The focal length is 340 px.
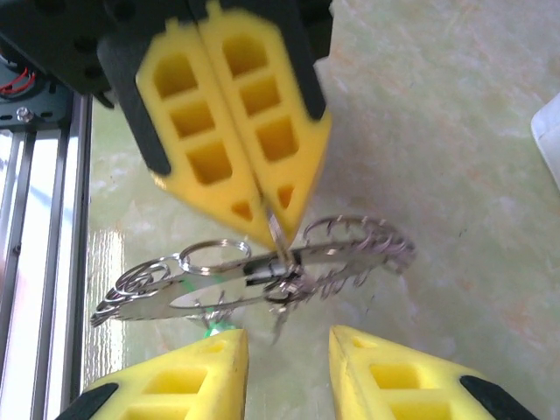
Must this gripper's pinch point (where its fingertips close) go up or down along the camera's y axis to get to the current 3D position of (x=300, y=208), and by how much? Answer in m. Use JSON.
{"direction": "up", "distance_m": 0.037}

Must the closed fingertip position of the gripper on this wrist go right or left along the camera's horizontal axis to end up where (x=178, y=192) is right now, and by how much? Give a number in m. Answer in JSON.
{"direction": "left", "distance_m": 0.029}

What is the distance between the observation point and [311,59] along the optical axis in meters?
0.09

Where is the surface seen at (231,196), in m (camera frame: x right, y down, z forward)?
(-0.014, -0.004, 0.091)

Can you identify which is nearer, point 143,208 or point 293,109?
point 293,109

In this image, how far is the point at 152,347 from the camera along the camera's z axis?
0.25 meters

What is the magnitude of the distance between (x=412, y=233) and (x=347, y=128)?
0.427ft

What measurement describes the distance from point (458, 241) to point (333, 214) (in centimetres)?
12.0

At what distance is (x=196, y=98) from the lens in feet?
0.29

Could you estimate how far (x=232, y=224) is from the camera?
9.3cm

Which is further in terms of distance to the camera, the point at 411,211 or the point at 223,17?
the point at 411,211

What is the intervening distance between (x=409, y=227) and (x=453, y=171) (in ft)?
0.29

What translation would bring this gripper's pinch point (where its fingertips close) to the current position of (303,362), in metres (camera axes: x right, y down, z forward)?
(0.014, 0.079, 0.165)

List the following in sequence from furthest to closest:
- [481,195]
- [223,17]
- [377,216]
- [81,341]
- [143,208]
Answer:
1. [481,195]
2. [377,216]
3. [143,208]
4. [81,341]
5. [223,17]

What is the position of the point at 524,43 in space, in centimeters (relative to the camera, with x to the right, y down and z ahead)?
(33.4, -23.0, 46.4)

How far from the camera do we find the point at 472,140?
375mm

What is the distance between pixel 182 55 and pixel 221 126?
0.067 feet

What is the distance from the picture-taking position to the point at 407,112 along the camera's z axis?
384mm

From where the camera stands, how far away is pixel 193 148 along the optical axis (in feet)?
0.29

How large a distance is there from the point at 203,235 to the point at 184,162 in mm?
213

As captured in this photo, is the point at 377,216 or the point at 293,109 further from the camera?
the point at 377,216

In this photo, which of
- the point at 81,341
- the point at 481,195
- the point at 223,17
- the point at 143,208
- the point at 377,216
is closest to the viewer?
the point at 223,17

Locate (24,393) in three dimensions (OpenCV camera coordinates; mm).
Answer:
(-178, 126, 233)

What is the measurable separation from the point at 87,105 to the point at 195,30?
320mm

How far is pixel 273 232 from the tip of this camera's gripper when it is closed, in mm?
31

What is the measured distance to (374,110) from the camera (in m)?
0.38

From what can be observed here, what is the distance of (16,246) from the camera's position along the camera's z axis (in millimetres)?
277
